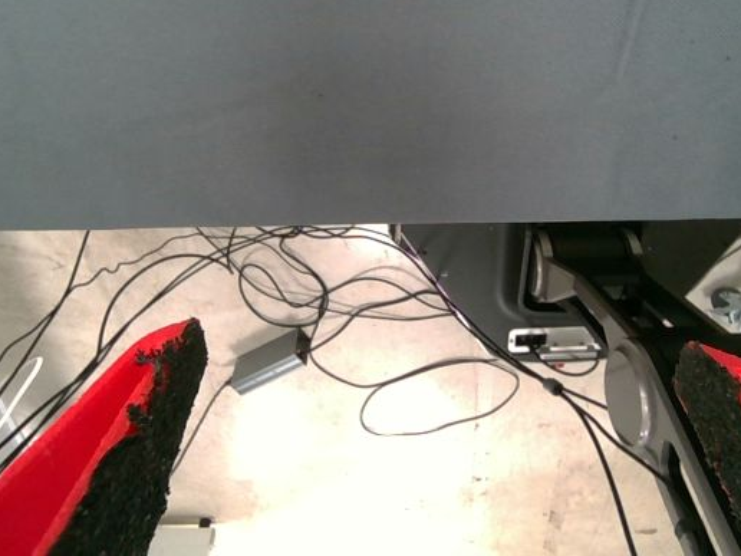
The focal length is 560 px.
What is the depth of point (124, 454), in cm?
6.9
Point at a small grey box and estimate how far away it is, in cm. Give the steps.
Location: (282, 355)
Edge pixels: (231, 380), (308, 342)
Size in pixels = √((308 - 231)² + (380 - 342)²) = 86 px
Physical size ≈ 21.4 cm
Distance = focal length × physical size / size in pixels = 560 × 21.4 / 86 = 139.3 cm
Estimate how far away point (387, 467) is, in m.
1.673
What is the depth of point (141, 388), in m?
0.076
